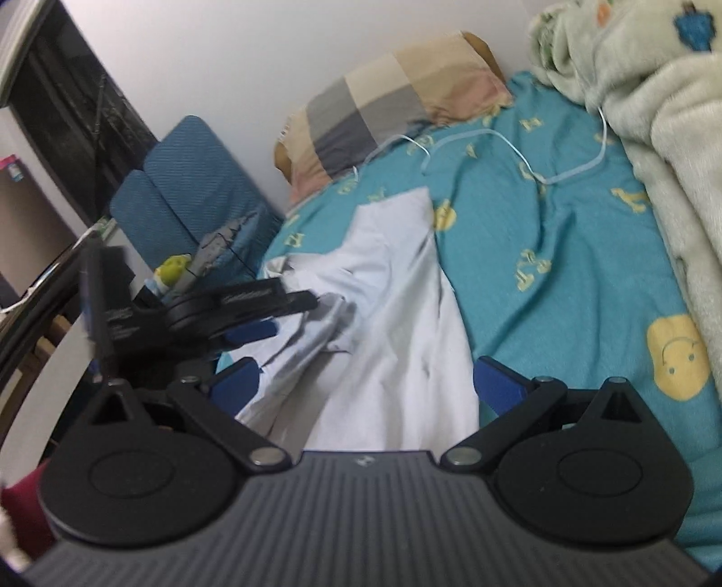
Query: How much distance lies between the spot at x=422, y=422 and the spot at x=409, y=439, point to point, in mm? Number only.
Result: 16
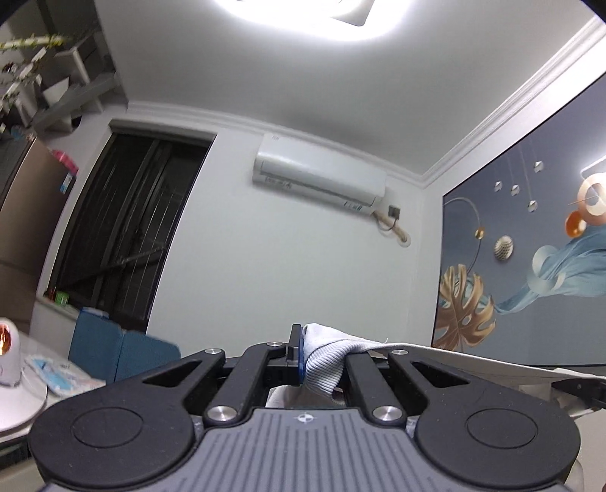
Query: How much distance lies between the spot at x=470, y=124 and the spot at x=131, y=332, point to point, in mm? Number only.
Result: 2332
